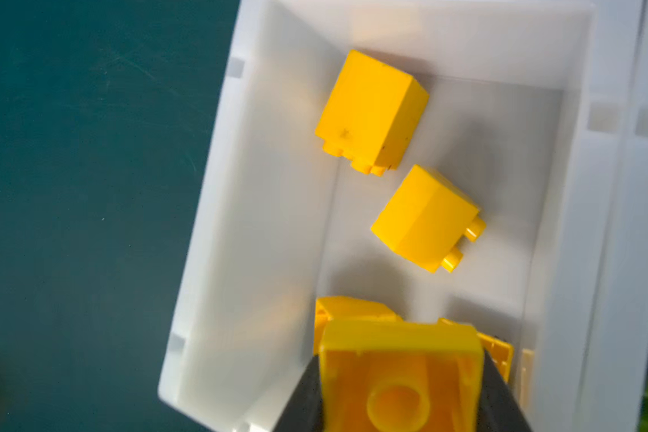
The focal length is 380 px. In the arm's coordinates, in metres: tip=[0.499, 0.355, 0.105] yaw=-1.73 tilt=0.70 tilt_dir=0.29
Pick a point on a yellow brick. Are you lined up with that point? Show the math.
Yellow brick: pixel (398, 429)
Spot straight below the gripper: (398, 388)
Error right in the picture ≈ 0.007 m
Error up in the picture ≈ 0.001 m
Picture right, in the arm's axes = (cos(yaw), sin(yaw)) = (cos(-1.73), sin(-1.73)) = (-0.159, -0.987)
Picture up, in the arm's axes = (-sin(yaw), cos(yaw)) = (0.987, -0.159)
Move = error right · picture right + error up · picture up = 0.007 · (-0.159, -0.987) + 0.001 · (0.987, -0.159) = (0.000, -0.007) m
New position = tip + move = (0.499, 0.355) + (0.000, -0.007) = (0.499, 0.348) m
Distance to move = √(0.000² + (-0.007)²) = 0.007 m
Lined up (within 0.02 m)? 0.007 < 0.02, so yes
